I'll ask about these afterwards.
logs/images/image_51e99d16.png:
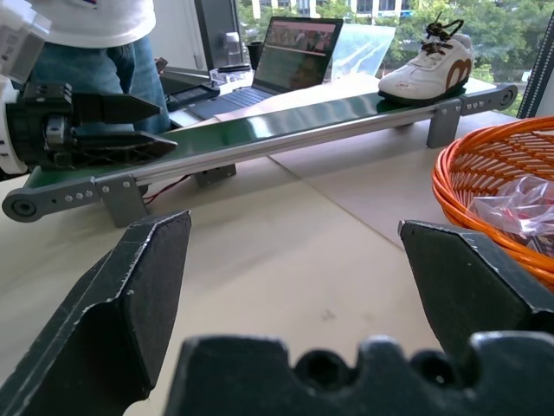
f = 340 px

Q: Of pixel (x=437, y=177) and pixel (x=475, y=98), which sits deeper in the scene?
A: My answer is pixel (x=475, y=98).
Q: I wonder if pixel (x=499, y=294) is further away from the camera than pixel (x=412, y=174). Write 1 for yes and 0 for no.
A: 0
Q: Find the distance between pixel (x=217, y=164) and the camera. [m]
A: I'd say 0.358 metres.
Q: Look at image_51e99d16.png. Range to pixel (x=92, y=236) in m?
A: Somewhere near 0.377 metres.
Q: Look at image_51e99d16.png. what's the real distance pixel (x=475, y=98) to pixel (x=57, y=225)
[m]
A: Roughly 0.548 metres.
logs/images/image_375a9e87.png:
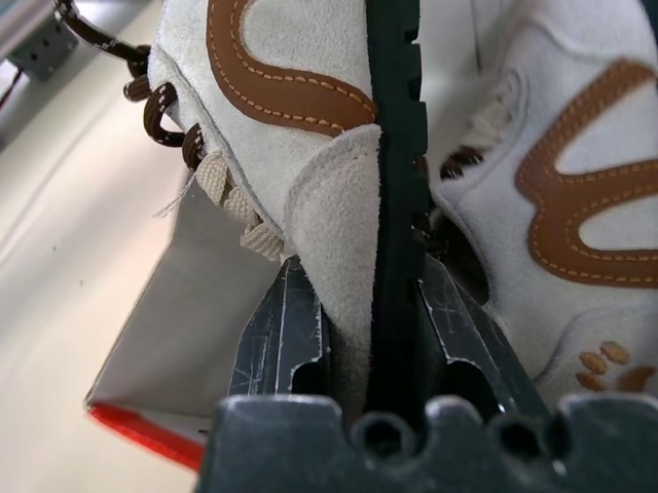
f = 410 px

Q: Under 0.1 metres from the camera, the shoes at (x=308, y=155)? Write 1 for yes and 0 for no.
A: 1
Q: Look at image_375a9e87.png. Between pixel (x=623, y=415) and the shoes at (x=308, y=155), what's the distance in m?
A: Somewhere around 0.062 metres.
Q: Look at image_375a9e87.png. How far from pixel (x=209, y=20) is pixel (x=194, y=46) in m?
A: It's about 0.007 metres.
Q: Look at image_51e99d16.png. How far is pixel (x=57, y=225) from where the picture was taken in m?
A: About 0.400 metres from the camera.
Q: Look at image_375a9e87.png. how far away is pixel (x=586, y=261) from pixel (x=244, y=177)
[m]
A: Around 0.077 metres.
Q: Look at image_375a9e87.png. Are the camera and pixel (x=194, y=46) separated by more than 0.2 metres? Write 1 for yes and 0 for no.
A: 0
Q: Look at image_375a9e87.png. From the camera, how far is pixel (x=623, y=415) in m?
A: Estimated at 0.050 metres.
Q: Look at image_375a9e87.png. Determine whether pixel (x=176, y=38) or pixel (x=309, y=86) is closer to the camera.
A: Pixel (x=309, y=86) is the nearer one.
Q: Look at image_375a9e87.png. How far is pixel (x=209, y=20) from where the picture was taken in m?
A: The depth is 0.092 metres.
